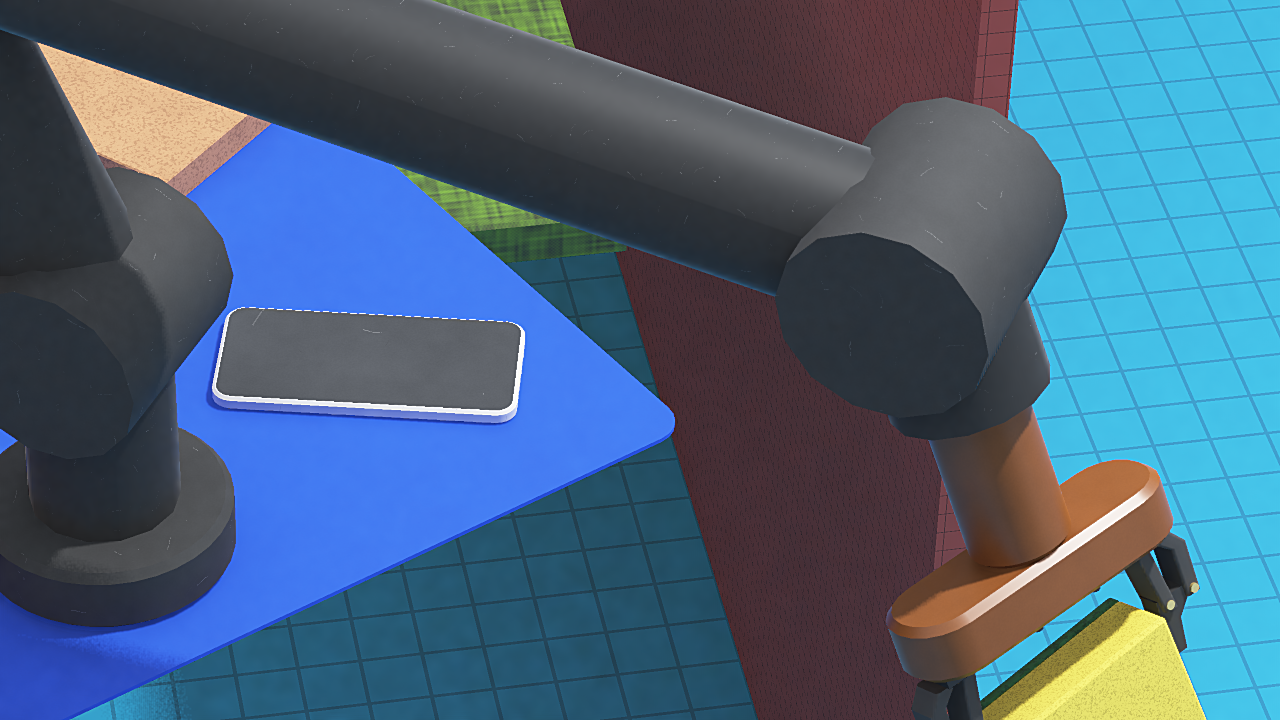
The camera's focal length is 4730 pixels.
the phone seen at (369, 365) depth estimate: 242 centimeters
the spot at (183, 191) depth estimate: 253 centimeters
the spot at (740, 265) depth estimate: 202 centimeters
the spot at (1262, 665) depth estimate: 340 centimeters
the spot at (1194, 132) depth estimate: 389 centimeters
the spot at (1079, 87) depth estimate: 394 centimeters
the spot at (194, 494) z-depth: 230 centimeters
